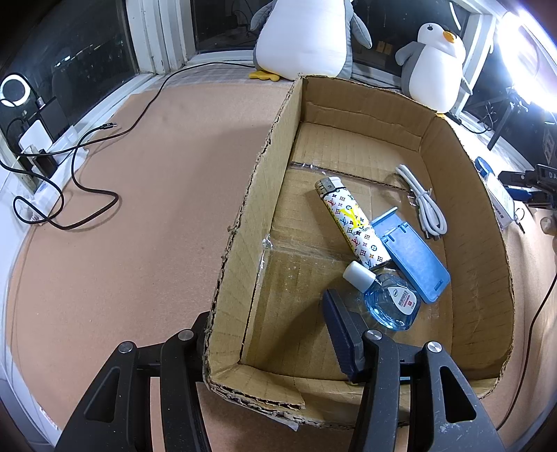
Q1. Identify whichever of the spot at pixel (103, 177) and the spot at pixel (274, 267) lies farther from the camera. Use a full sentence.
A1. Seen from the camera, of the spot at pixel (103, 177) and the spot at pixel (274, 267) the further one is the spot at pixel (103, 177).

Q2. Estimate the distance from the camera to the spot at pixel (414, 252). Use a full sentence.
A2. The distance between the lens and the spot at pixel (414, 252) is 139 mm.

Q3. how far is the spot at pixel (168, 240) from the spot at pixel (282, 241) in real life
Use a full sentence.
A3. Measured in 3D, the distance from the spot at pixel (282, 241) to the spot at pixel (168, 240) is 88 mm.

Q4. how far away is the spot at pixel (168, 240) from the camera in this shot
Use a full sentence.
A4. The distance between the lens and the spot at pixel (168, 240) is 149 mm.

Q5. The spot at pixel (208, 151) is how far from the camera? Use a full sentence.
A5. The distance between the lens and the spot at pixel (208, 151) is 199 mm.

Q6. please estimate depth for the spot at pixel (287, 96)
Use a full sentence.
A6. The distance between the lens and the spot at pixel (287, 96) is 142 mm.

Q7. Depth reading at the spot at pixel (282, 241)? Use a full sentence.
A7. Seen from the camera, the spot at pixel (282, 241) lies at a depth of 148 mm.

